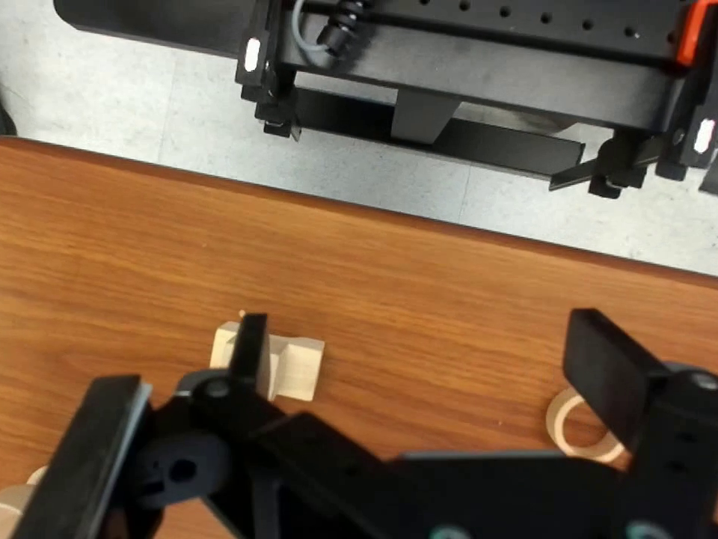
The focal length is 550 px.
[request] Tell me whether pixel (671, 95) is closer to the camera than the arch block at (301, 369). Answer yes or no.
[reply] No
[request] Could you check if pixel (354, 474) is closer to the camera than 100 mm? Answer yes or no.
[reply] Yes
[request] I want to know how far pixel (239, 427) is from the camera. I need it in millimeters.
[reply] 98 mm
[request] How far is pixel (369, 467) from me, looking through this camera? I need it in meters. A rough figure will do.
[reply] 0.08 m
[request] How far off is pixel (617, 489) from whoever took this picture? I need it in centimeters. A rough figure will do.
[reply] 8 cm
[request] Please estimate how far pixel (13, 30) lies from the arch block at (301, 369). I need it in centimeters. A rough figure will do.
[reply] 113 cm
